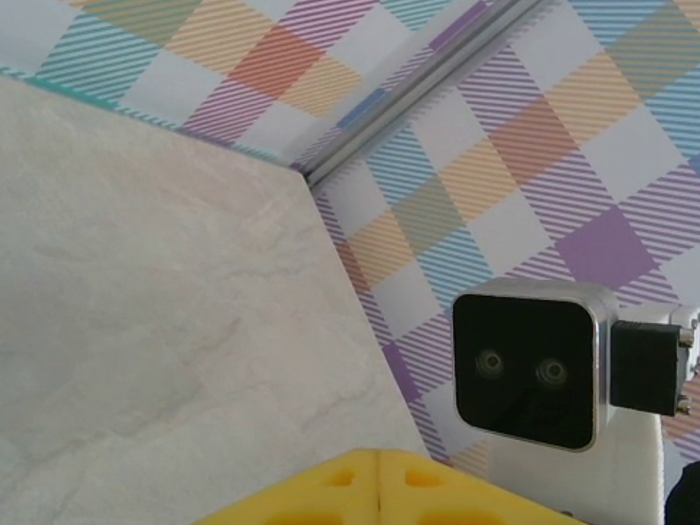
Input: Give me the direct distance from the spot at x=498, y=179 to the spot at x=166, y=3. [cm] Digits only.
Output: 45.0
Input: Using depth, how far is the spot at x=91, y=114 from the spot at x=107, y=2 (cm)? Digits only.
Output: 11.1
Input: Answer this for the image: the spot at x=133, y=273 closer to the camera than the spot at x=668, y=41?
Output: yes
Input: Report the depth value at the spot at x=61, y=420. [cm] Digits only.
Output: 38.5
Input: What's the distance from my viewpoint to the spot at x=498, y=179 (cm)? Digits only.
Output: 75.6
